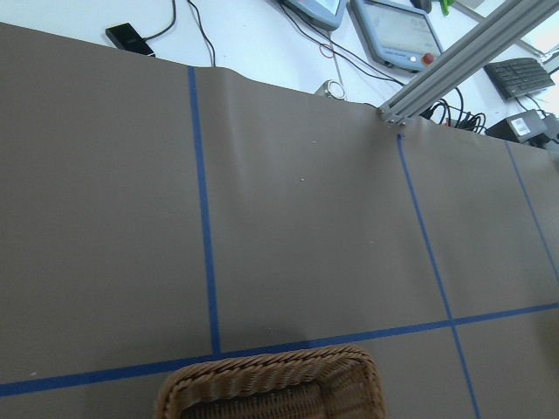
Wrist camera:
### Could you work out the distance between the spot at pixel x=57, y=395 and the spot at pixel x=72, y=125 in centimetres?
They're about 28.7 cm apart.

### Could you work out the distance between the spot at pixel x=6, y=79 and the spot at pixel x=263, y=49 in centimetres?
They're about 43.4 cm apart.

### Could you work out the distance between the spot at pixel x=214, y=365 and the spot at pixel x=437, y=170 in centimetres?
They're about 59.9 cm apart.

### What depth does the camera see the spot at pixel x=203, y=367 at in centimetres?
Roughly 37.0 cm.

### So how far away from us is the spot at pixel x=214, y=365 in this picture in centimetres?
Maybe 37.7 cm.

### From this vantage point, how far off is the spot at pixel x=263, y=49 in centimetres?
74.8 cm, roughly.

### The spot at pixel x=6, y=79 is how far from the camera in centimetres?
44.7 cm, roughly.

